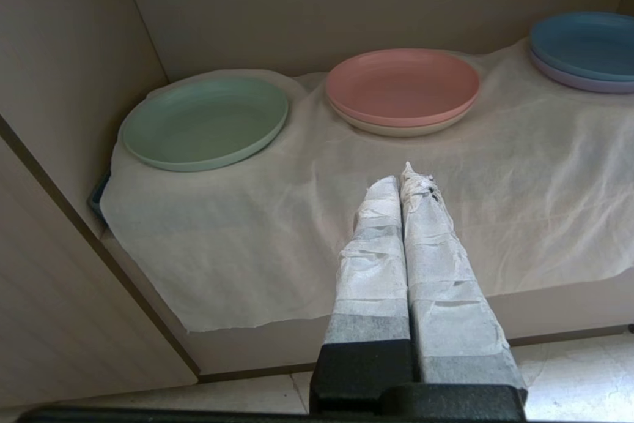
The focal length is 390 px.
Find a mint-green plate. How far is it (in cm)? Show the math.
Location: (206, 121)
Opposite edges: (119, 132), (287, 116)
Size in the image = √((287 - 119)² + (132 - 116)²) = 169 px
Physical size ≈ 19.9 cm
Distance from the camera = focal length × physical size / size in the image = 390 × 19.9 / 169 = 45.9 cm
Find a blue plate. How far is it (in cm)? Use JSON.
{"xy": [610, 44], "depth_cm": 54.4}
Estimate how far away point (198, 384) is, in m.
0.727
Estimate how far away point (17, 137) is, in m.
0.350
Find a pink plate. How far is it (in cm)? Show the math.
Location: (402, 86)
Opposite edges: (326, 87), (479, 87)
Size in the image = 479 - 326 = 153 px
Physical size ≈ 18.4 cm
Distance from the camera = focal length × physical size / size in the image = 390 × 18.4 / 153 = 46.9 cm
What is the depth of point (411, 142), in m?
0.438
